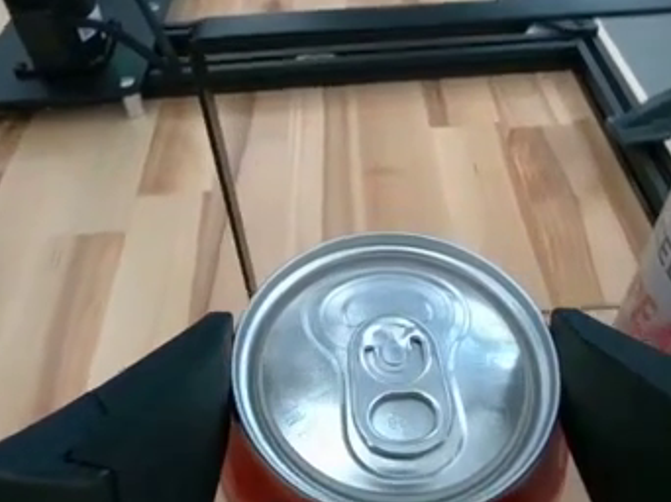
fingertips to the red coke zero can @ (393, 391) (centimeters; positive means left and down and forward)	(0.3, 0.2, -1.4)
